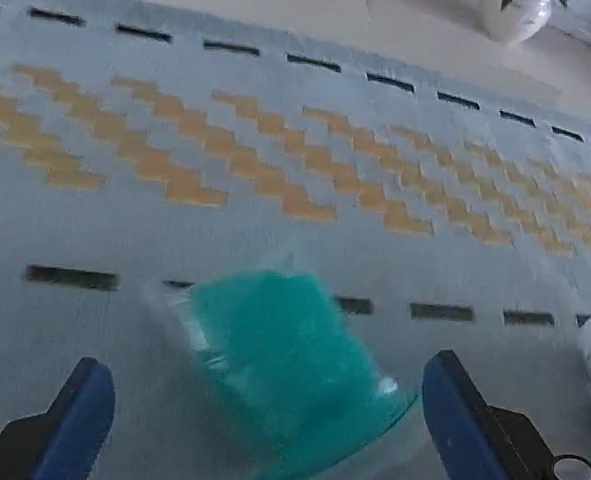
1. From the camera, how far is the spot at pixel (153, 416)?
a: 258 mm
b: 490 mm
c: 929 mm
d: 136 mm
d
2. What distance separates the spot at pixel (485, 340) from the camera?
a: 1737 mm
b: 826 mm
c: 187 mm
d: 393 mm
c
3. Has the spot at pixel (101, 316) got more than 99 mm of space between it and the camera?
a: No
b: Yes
b
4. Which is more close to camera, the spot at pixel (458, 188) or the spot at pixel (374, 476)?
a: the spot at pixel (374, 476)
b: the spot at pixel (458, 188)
a
